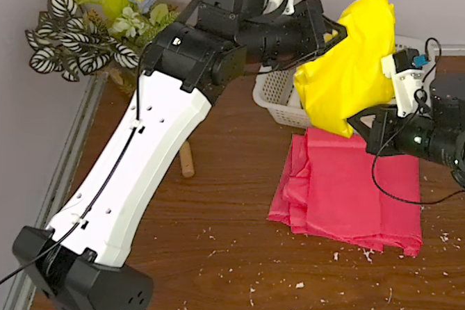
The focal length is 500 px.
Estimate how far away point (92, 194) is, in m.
0.455
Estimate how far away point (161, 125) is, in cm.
47.4
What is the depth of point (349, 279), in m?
0.882
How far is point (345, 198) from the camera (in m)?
0.938
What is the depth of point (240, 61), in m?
0.533
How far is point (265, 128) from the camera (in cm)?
109.2
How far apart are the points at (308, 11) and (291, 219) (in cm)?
46.8
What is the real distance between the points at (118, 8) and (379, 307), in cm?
73.4
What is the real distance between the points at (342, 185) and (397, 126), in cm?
31.5
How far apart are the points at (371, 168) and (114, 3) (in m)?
0.634
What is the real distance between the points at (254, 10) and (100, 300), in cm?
31.7
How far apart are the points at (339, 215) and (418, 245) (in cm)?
15.4
